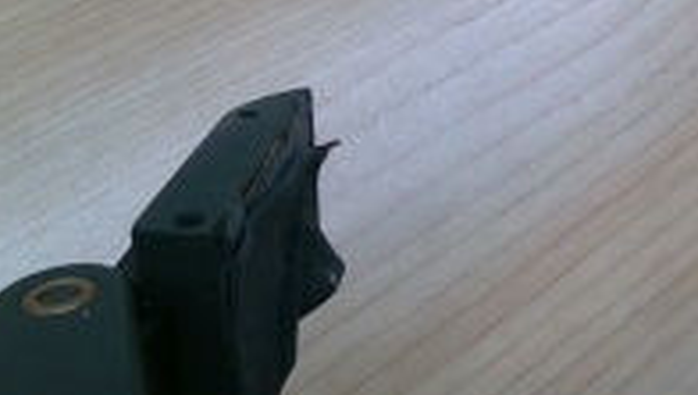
- Estimate the distance between the camera and the surface at x=354, y=97. Use mm. Answer in a sentence.
- From the viewpoint of this photo, the surface at x=354, y=97 is 154 mm away.
- How far into the scene is the surface at x=511, y=172, counting from the camera? Use mm. Answer in a sentence.
- From where the picture was taken, the surface at x=511, y=172 is about 152 mm away.
- How far apart, point to point, are the surface at x=418, y=151 and the surface at x=489, y=332? Use mm. Answer in a sentence.
- Measured in 3D, the distance from the surface at x=418, y=151 to the surface at x=489, y=332 is 37 mm.
- camera to the surface at x=418, y=151 distance pls
Use mm. Answer in a sentence.
- Seen from the camera, the surface at x=418, y=151 lies at a depth of 152 mm.
- depth of the surface at x=62, y=172
Use mm. Answer in a sentence.
- The camera is separated from the surface at x=62, y=172 by 147 mm.
- Compute the depth of the surface at x=489, y=332 in camera coordinates. Use mm. Answer in a sentence.
- Looking through the camera, the surface at x=489, y=332 is about 145 mm away.
- From the camera, how far is the surface at x=254, y=83? Use mm. Answer in a sentence.
- The photo places the surface at x=254, y=83 at a depth of 153 mm.
- Estimate the real-world distance between the surface at x=354, y=97 and the surface at x=62, y=172. Use mm. Answer in a sentence.
- distance from the surface at x=354, y=97 to the surface at x=62, y=172 is roughly 55 mm
